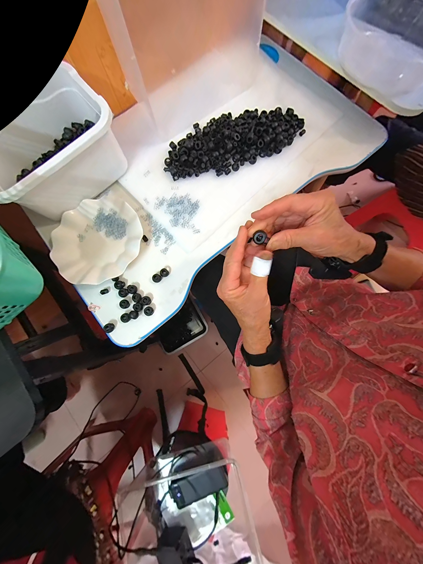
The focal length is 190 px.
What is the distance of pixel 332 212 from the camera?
229mm

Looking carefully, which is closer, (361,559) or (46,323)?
(361,559)

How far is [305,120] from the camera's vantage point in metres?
0.459

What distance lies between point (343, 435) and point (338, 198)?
1.385m

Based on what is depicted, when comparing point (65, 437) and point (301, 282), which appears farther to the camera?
point (65, 437)

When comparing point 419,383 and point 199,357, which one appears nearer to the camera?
point 419,383

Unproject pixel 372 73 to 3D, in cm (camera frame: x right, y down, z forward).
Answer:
(37.6, -48.6, 45.0)

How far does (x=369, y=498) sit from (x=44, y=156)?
0.735m

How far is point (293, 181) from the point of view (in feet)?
1.491

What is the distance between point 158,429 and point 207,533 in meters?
0.420

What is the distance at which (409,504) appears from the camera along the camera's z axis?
0.134 metres

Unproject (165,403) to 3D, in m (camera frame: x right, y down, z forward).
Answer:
(-0.221, 0.586, 0.931)

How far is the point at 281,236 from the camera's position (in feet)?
0.804

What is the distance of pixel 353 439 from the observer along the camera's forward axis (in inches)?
7.29

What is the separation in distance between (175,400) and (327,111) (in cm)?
118.5

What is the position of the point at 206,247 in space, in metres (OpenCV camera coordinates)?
(-0.011, -0.073, 0.409)

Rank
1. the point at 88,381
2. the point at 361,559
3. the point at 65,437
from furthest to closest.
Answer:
the point at 88,381 > the point at 65,437 > the point at 361,559

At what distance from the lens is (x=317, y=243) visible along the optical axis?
0.768ft

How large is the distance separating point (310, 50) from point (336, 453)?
76.9 centimetres

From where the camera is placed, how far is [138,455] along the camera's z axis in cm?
74.6

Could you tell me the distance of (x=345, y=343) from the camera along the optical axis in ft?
0.886

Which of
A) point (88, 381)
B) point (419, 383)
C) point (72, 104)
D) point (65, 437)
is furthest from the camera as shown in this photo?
point (88, 381)
